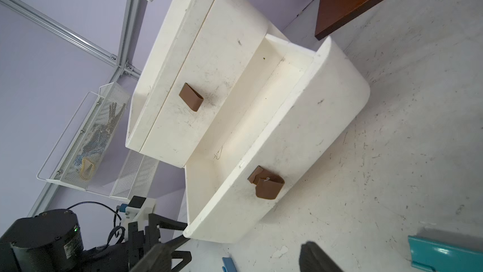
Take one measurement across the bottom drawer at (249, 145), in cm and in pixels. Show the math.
Actual size ~ 25.2 cm
Opposite edges: (187, 218), (336, 45)
Size in pixels = sqrt((336 - 187)**2 + (218 - 45)**2) = 228 px
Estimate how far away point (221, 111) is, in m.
0.345
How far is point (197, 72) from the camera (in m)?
0.261
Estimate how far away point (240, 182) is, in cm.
20.7
